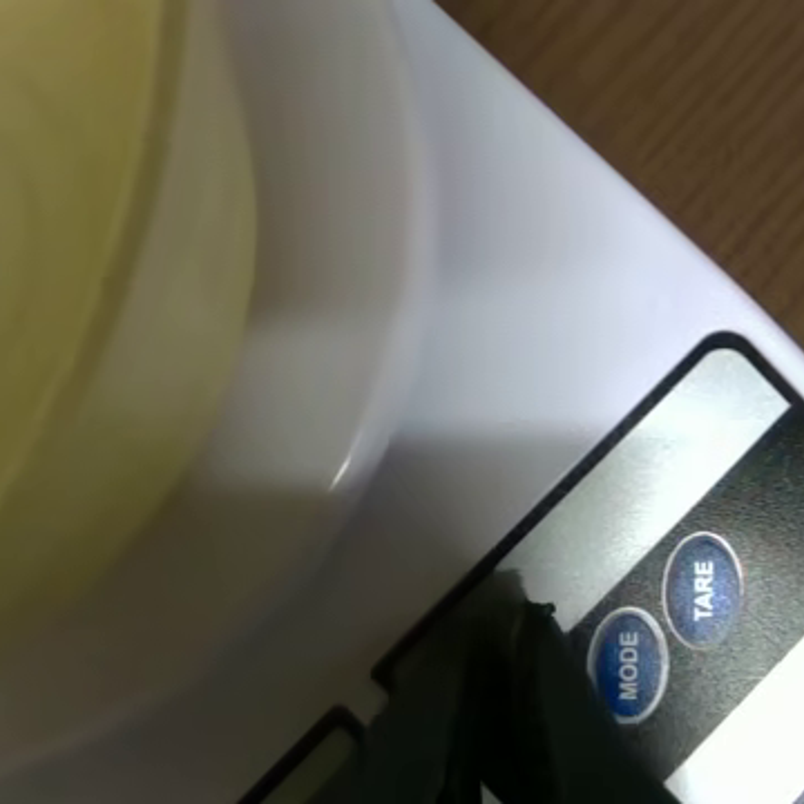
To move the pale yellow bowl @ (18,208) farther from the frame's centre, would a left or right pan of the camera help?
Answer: right
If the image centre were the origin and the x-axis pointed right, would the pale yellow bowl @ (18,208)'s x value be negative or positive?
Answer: negative
